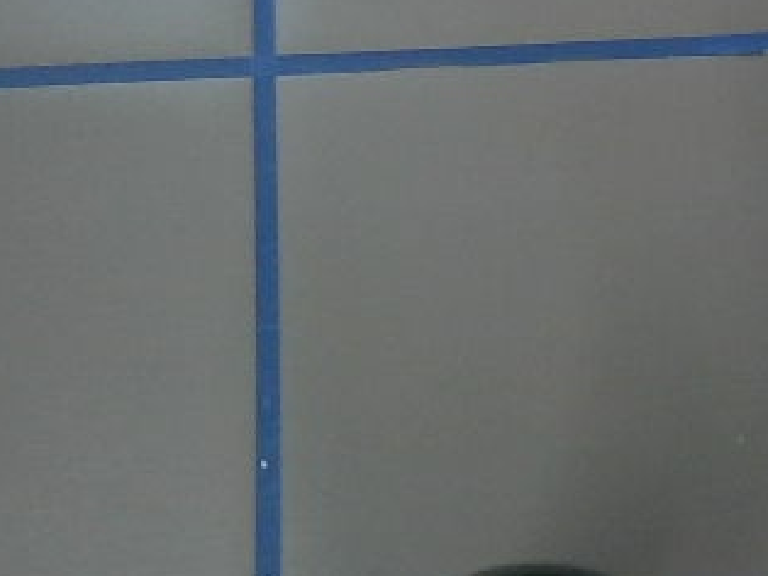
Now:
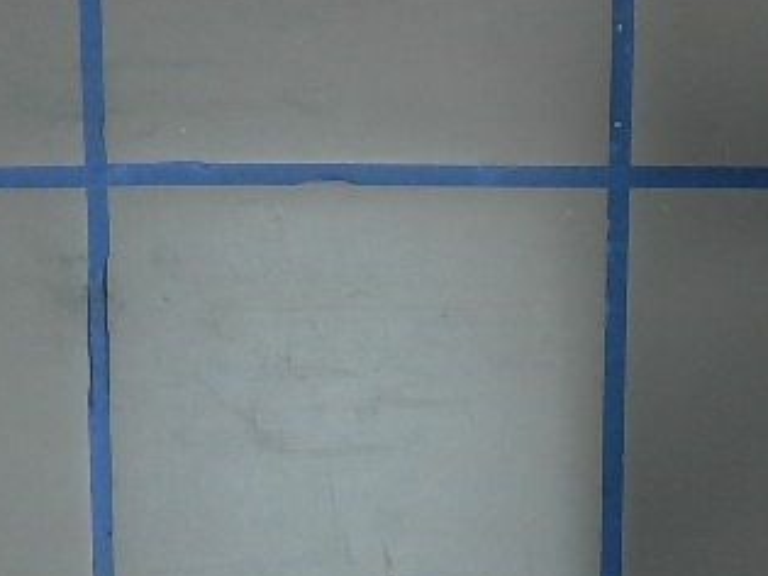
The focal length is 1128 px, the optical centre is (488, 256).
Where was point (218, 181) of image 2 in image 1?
out of view
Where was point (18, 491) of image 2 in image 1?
out of view
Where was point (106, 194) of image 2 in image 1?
out of view
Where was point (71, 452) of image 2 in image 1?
out of view
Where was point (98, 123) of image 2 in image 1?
out of view
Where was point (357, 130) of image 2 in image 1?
out of view
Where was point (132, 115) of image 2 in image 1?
out of view
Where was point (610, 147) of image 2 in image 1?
out of view
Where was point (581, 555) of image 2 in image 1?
out of view
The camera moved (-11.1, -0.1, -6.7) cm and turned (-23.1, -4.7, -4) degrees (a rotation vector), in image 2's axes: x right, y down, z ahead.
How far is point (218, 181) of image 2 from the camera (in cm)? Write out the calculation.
In image 1: out of view, so can't triangulate
Depth: about 52.2 cm
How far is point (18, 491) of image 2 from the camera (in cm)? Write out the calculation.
In image 1: out of view, so can't triangulate
Depth: about 53.8 cm
